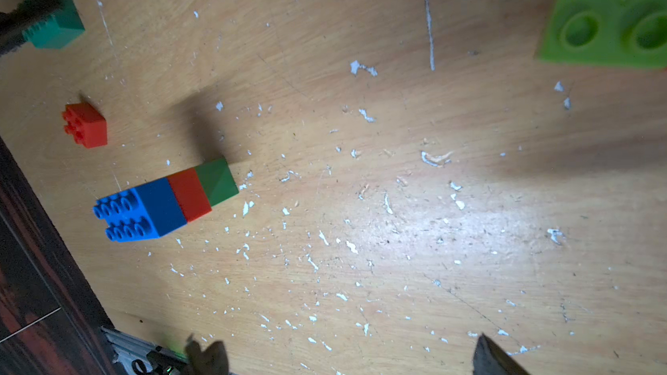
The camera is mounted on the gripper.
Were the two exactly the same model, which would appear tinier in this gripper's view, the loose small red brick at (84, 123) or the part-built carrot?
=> the loose small red brick
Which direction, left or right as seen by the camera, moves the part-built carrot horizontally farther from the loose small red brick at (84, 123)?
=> right
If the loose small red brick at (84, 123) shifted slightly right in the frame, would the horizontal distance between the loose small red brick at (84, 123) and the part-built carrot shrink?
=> yes
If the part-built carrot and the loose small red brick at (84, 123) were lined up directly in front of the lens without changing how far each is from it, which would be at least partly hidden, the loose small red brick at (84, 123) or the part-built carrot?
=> the loose small red brick
